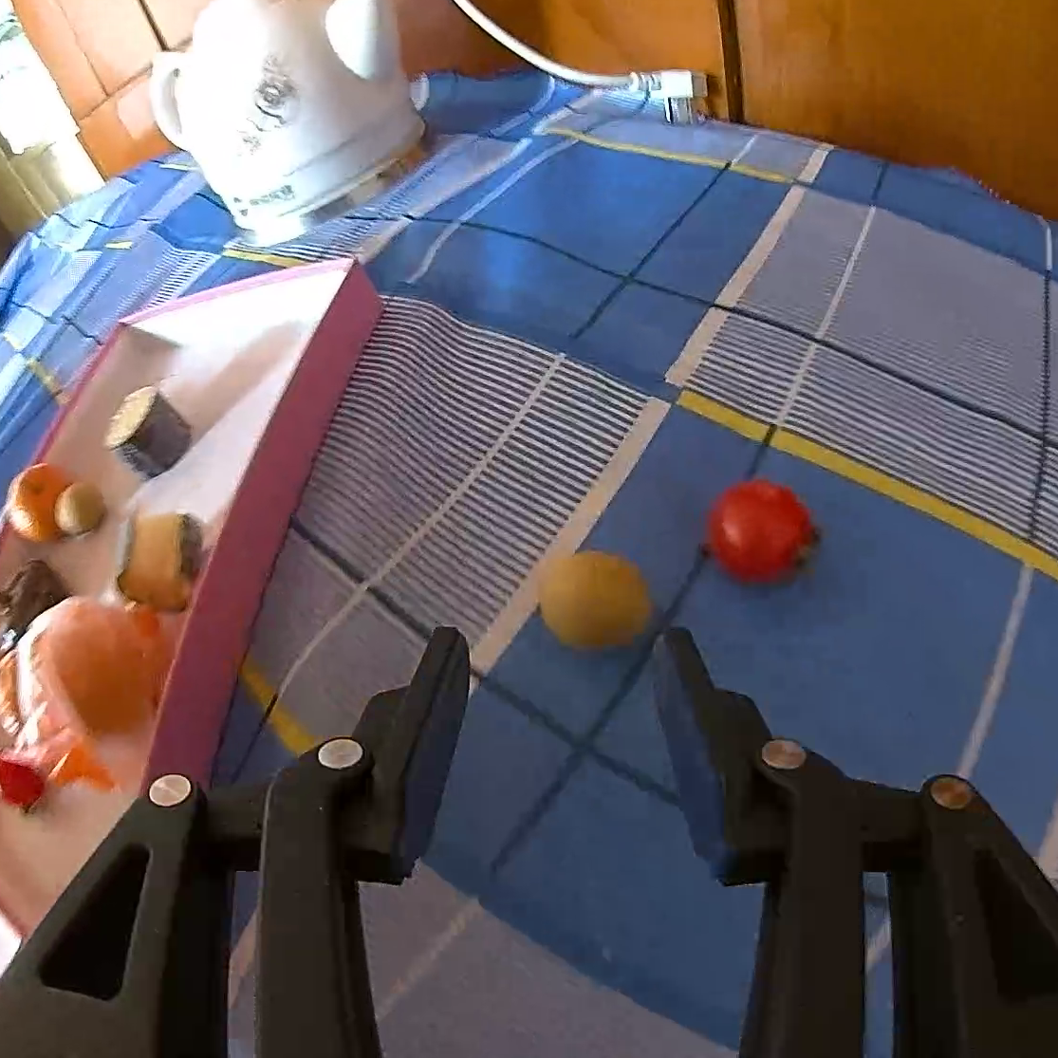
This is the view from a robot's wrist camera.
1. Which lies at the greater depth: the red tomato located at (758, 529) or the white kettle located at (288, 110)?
The white kettle.
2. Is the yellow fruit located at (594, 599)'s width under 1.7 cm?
No.
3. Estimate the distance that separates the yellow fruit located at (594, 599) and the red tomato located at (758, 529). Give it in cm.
4.5 cm.
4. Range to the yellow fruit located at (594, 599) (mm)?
141 mm.
